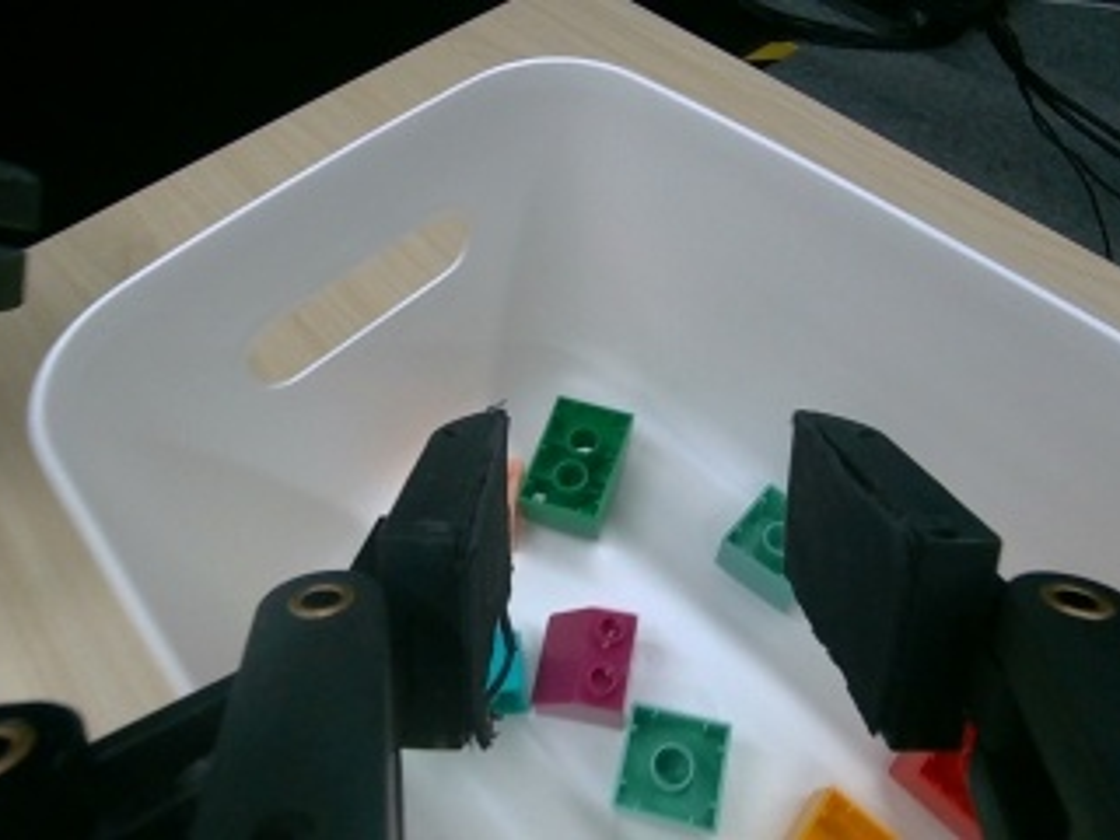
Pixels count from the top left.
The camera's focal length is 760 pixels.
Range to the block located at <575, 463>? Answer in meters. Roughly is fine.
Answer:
0.29
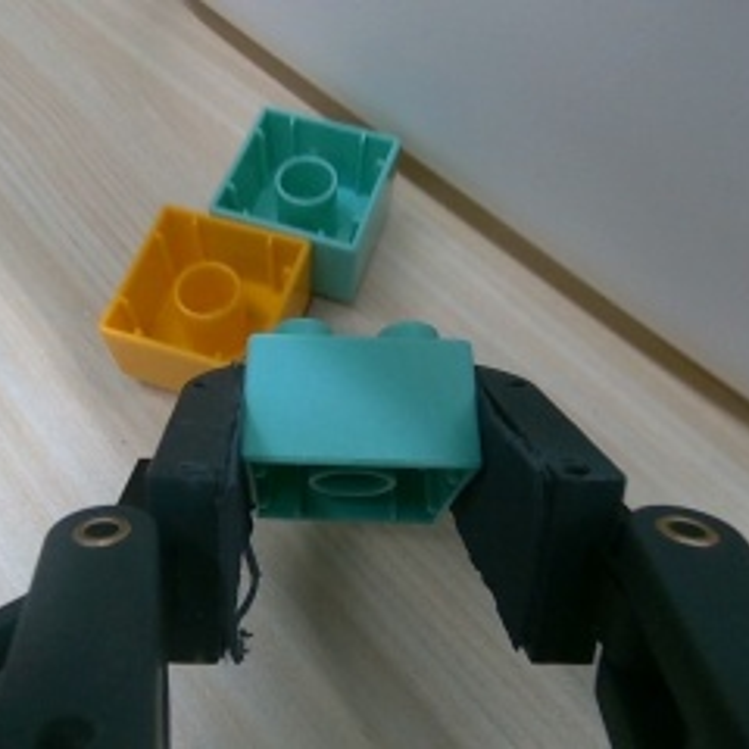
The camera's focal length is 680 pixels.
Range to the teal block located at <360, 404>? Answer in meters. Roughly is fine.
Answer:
0.09
